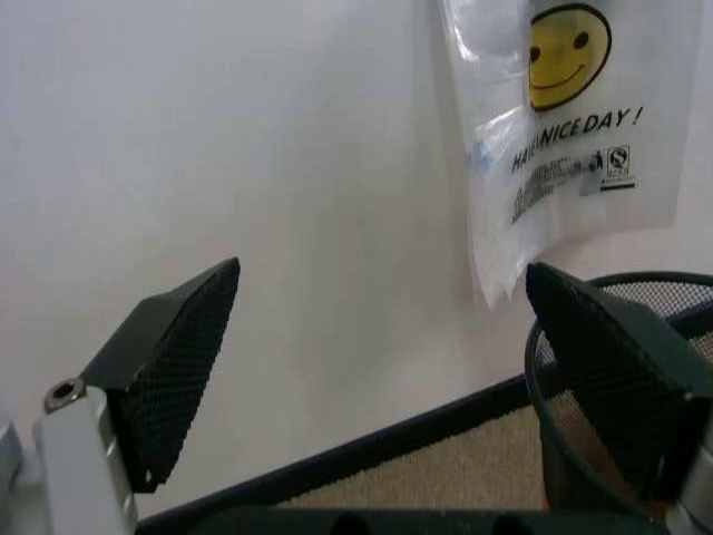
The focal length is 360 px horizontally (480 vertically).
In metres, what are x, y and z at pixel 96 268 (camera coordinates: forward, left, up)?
(0.449, 0.322, 0.002)

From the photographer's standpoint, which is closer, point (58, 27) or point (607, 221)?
point (58, 27)

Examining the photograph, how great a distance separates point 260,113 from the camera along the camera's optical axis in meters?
0.427

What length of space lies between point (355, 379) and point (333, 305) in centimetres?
10.3

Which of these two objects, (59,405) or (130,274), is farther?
(130,274)

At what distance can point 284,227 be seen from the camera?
47.3 cm

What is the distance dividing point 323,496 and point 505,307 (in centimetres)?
36.7

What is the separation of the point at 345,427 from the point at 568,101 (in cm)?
46.9

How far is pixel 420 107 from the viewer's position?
0.456 meters

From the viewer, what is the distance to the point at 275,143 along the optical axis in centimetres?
44.0

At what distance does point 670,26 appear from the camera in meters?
0.408

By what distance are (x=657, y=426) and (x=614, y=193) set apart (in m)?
0.509

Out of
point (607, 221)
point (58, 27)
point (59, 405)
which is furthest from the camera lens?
point (607, 221)

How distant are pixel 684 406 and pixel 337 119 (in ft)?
1.363

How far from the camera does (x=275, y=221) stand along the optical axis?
46.8cm

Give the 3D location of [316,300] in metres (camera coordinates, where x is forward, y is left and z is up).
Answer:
(0.511, 0.053, -0.031)

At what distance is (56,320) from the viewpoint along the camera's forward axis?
0.460 meters

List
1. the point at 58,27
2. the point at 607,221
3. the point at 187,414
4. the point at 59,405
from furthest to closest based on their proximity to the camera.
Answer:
the point at 607,221
the point at 58,27
the point at 187,414
the point at 59,405

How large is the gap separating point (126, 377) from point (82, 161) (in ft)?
1.456

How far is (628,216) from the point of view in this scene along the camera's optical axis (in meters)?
0.485

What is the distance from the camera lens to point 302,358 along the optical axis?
1.752ft

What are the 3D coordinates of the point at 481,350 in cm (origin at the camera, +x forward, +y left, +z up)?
(58.4, -20.5, -9.6)

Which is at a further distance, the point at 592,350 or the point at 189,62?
the point at 189,62
